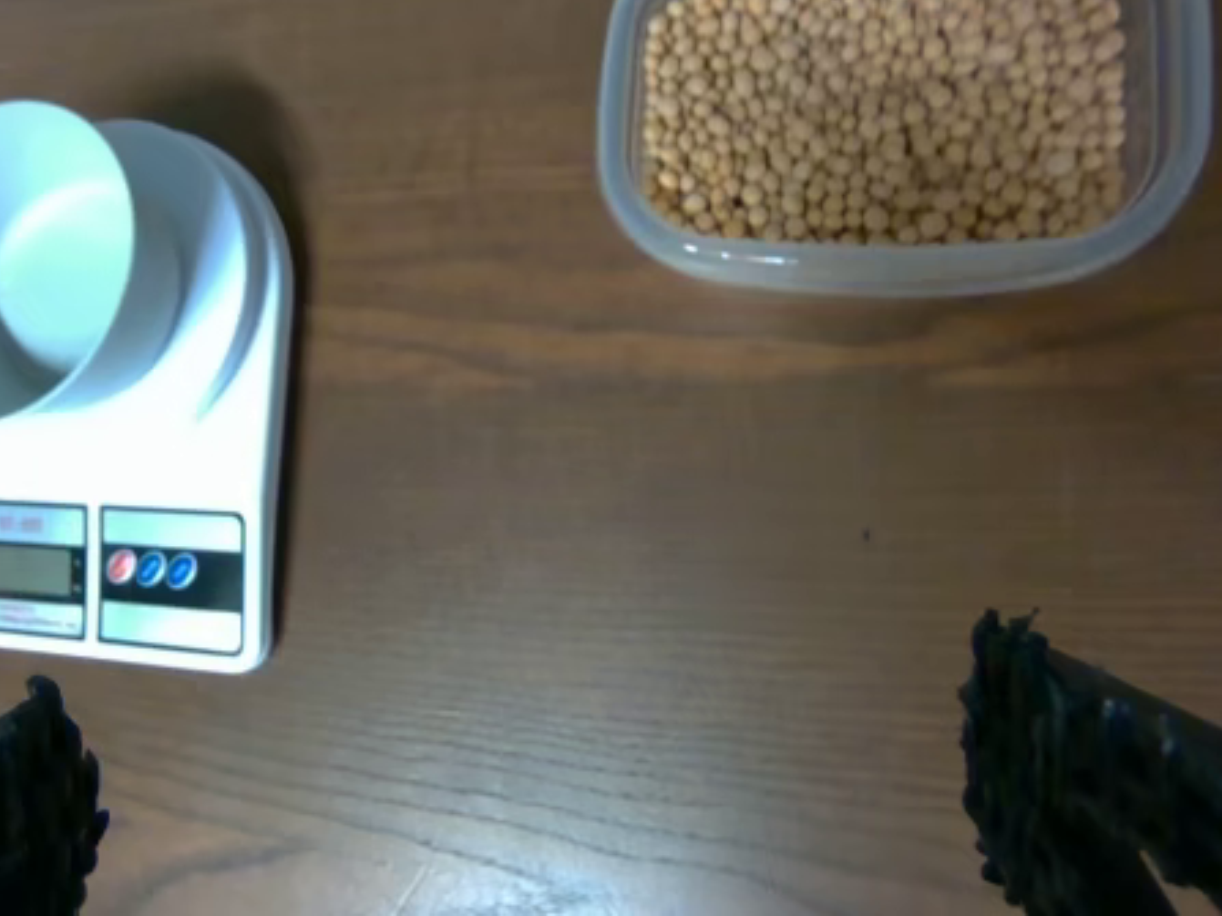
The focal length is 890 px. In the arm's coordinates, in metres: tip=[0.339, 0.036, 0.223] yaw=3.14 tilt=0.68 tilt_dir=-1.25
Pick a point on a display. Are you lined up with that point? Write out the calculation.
Display: pixel (15, 570)
Going straight down, the gripper lands at: (661, 650)
Gap right in the picture ≈ -0.265 m
Gap up in the picture ≈ 0.028 m
Picture right, in the arm's axes = (cos(yaw), sin(yaw)) = (cos(3.14), sin(3.14)) = (-1.000, 0.002)
Picture up, in the arm's axes = (-sin(yaw), cos(yaw)) = (-0.002, -1.000)
Move = gap right × picture right + gap up × picture up = -0.265 × (-1.000, 0.002) + 0.028 × (-0.002, -1.000) = (0.265, -0.029) m
Target = tip + move = (0.339, 0.036) + (0.265, -0.029) = (0.604, 0.007) m
Distance to move = √(0.265² + (-0.029)²) = 0.267 m
Lined up (within 0.02 m)? 0.267 ≥ 0.02, so no
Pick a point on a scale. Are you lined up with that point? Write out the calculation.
Scale: pixel (110, 493)
Going straight down, the gripper lands at: (661, 650)
Gap right in the picture ≈ -0.217 m
Gap up in the picture ≈ 0.058 m
Picture right, in the arm's axes = (cos(yaw), sin(yaw)) = (cos(3.14), sin(3.14)) = (-1.000, 0.002)
Picture up, in the arm's axes = (-sin(yaw), cos(yaw)) = (-0.002, -1.000)
Move = gap right × picture right + gap up × picture up = -0.217 × (-1.000, 0.002) + 0.058 × (-0.002, -1.000) = (0.217, -0.058) m
Target = tip + move = (0.339, 0.036) + (0.217, -0.058) = (0.556, -0.022) m
Distance to move = √(0.217² + (-0.058)²) = 0.225 m
Lined up (within 0.02 m)? 0.225 ≥ 0.02, so no
